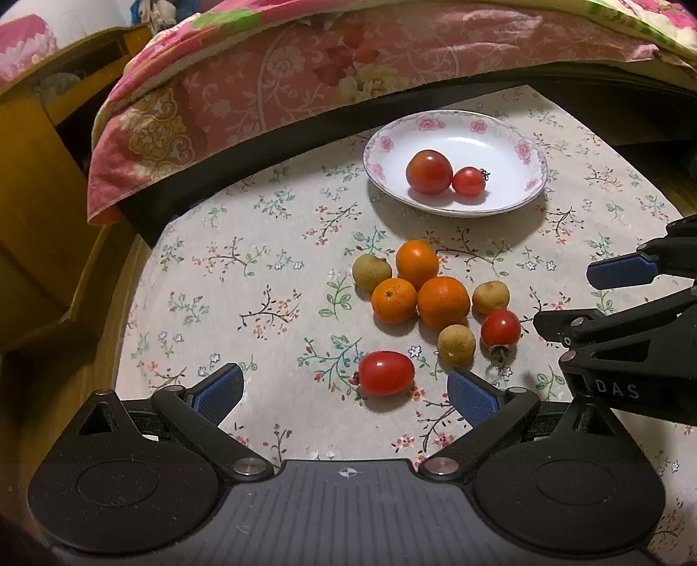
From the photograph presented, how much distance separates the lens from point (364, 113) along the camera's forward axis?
0.349m

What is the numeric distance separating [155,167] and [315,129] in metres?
0.200

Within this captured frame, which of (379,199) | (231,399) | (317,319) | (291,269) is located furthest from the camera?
(379,199)

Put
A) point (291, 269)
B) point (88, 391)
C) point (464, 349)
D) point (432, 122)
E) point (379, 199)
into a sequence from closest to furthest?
1. point (464, 349)
2. point (291, 269)
3. point (379, 199)
4. point (432, 122)
5. point (88, 391)

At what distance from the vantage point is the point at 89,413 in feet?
0.223

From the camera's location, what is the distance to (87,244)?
2.035ft

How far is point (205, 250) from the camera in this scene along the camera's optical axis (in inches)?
12.49

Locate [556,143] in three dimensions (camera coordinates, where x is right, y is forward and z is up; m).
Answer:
(0.262, 0.314, 0.191)

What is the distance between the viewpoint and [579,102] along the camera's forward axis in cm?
37.4

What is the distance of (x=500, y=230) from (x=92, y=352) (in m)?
0.876

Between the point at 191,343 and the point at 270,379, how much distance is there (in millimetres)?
89

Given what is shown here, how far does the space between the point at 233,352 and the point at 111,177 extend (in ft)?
0.895

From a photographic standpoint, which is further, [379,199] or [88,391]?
[88,391]

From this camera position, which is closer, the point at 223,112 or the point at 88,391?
the point at 223,112

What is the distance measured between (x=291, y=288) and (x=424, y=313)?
11.5 cm

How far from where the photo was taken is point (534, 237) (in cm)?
24.8

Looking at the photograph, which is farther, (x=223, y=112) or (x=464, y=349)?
(x=223, y=112)

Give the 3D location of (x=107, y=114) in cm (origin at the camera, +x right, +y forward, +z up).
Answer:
(-30.5, 28.1, 23.0)

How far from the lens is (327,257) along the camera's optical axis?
0.278 m

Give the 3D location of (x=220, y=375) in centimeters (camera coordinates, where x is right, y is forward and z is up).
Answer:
(-5.2, 12.3, -3.3)

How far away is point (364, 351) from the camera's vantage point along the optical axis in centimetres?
22.3

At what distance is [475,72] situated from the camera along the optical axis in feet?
1.063

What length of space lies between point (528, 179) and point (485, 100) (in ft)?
0.569
